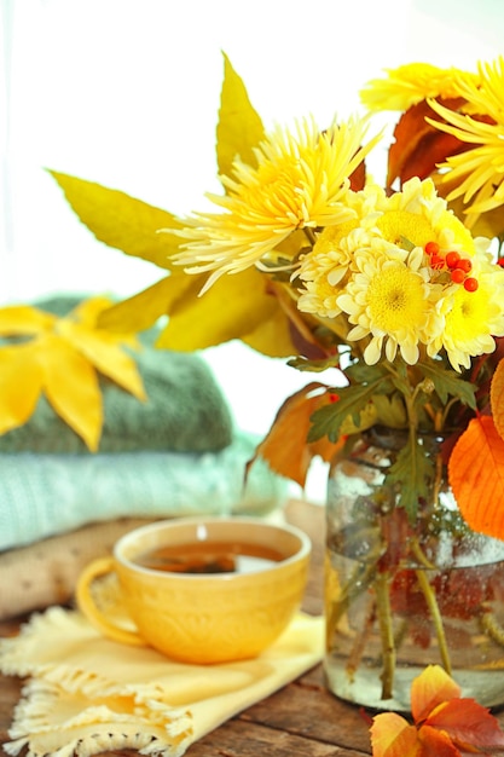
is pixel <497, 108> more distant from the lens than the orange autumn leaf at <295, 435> No.
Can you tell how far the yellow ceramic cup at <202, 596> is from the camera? 89.4 centimetres.
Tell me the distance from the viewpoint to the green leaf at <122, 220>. 84.3 centimetres.
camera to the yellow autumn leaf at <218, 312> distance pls 87.1 centimetres.
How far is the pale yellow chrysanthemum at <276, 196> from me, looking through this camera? 73.8 centimetres.
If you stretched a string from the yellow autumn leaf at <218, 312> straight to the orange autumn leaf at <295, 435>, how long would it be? 8.3 centimetres.
